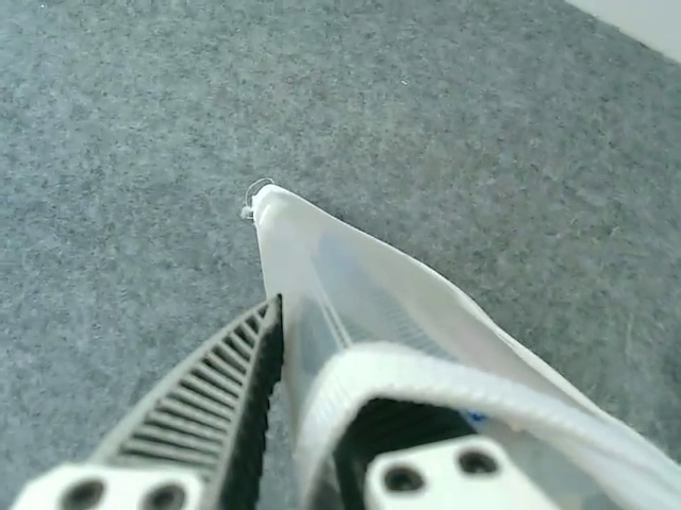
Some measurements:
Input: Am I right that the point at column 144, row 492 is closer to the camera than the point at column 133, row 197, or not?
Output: yes
